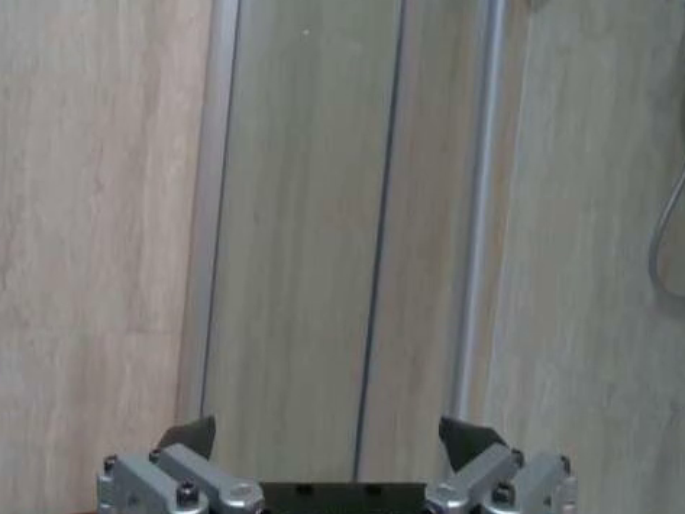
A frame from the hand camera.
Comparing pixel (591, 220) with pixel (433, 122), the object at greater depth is pixel (591, 220).
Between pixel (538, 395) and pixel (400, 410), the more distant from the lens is pixel (538, 395).
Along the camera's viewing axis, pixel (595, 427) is 1.093 metres out.
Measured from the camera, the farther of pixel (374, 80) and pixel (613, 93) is pixel (613, 93).
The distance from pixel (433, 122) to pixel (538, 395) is 0.911 metres.
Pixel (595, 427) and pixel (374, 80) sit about 0.908 metres from each other.
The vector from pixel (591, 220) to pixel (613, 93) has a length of 0.223 metres.
